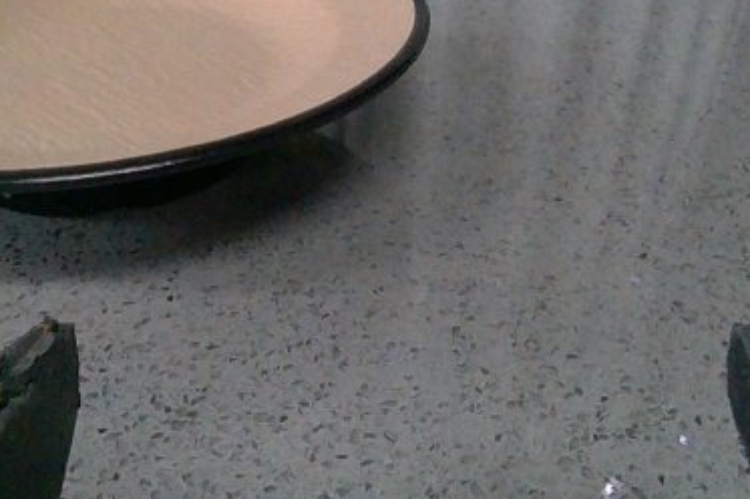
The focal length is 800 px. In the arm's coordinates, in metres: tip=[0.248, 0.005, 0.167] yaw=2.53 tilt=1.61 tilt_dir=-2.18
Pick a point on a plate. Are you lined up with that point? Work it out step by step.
Plate: pixel (75, 51)
Where the gripper would land if lowered vertically: below the picture
Offset right in the picture ≈ -0.105 m
Offset up in the picture ≈ 0.217 m
Picture right, in the arm's axes = (cos(yaw), sin(yaw)) = (cos(2.53), sin(2.53)) = (-0.819, 0.574)
Picture up, in the arm's axes = (-sin(yaw), cos(yaw)) = (-0.574, -0.819)
Move = offset right × picture right + offset up × picture up = -0.105 × (-0.819, 0.574) + 0.217 × (-0.574, -0.819) = (-0.039, -0.238) m
Target = tip + move = (0.248, 0.005) + (-0.039, -0.238) = (0.209, -0.233) m
Length of the move = √((-0.039)² + (-0.238)²) = 0.241 m
Lined up (within 0.02 m)? 0.241 ≥ 0.02, so no
